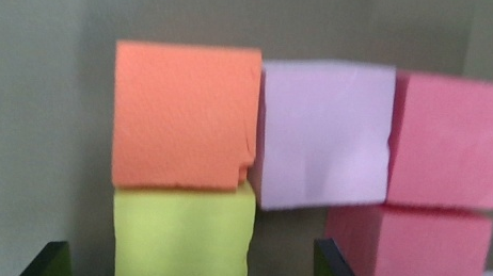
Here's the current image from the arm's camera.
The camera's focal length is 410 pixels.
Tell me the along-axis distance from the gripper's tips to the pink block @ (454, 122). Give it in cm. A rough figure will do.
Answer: Approximately 2 centimeters.
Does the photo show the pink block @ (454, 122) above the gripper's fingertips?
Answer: Yes.
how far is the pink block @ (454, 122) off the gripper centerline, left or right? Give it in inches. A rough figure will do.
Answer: 4 inches right.
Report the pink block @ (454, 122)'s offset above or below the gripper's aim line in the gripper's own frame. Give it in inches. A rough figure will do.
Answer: 2 inches up.
